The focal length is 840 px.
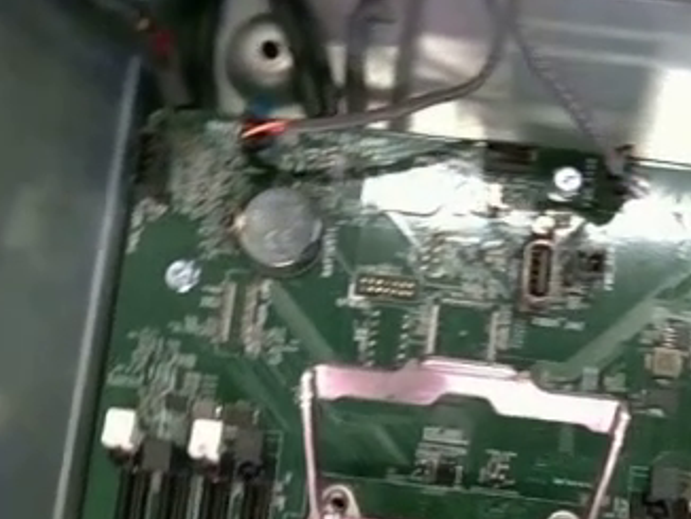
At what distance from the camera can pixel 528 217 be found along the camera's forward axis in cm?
21.3

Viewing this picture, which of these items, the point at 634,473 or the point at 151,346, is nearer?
the point at 634,473

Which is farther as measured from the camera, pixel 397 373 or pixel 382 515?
pixel 382 515

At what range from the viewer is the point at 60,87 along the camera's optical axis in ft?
0.64

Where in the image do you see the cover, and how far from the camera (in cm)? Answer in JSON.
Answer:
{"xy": [473, 390], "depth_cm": 15.3}

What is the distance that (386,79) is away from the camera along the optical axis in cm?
24.4

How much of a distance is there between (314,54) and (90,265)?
84 mm

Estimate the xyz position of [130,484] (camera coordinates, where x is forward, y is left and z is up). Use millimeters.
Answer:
(206, 52, -55)

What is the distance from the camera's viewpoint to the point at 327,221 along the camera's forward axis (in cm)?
21.9

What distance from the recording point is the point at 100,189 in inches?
8.52

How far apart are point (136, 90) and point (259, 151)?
0.121 ft

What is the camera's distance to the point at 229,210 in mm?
223

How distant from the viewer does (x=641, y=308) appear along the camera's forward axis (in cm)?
20.5

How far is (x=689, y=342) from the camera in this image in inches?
7.91

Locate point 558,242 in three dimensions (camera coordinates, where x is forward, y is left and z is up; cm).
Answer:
(21.0, -5.4, 0.4)

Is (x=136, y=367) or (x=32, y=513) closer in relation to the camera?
(x=32, y=513)

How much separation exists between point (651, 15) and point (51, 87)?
157 millimetres

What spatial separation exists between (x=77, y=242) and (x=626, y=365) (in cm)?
13.5
